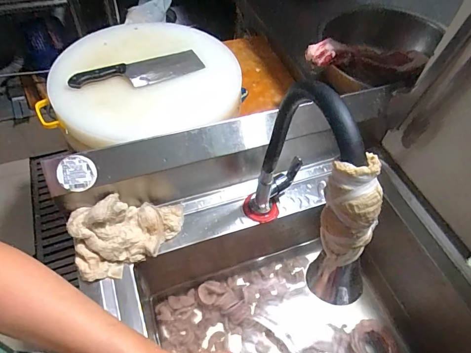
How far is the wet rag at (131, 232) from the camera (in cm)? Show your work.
Opposite edges: (66, 225), (182, 225)
True size ≈ 16.8 cm
Apparent size = 182 − 66 = 116 px
Focal length ≈ 350 px
Depth = focal length × true size ÷ apparent size = 350 × 16.8 ÷ 116 = 50.7 cm
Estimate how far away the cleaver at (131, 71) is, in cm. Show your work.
Opposite edges: (70, 87), (202, 61)
True size ≈ 28.7 cm
Apparent size = √((202 − 70)² + (87 − 61)²) = 135 px
Depth = focal length × true size ÷ apparent size = 350 × 28.7 ÷ 135 = 74.4 cm
